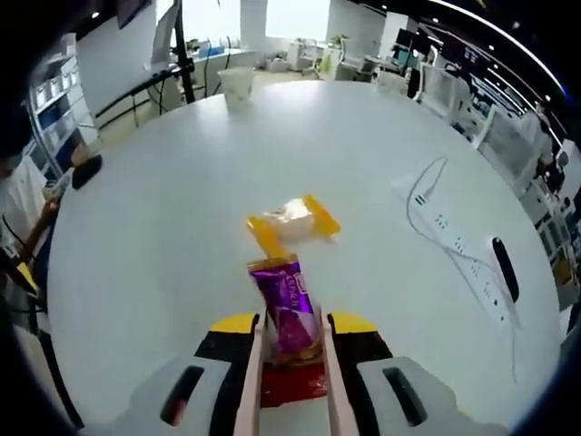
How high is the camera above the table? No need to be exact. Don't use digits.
one hundred fifty-six millimetres
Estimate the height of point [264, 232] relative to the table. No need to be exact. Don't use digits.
fifteen millimetres
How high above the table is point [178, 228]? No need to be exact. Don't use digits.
zero millimetres
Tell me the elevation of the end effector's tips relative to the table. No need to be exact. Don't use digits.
twenty millimetres
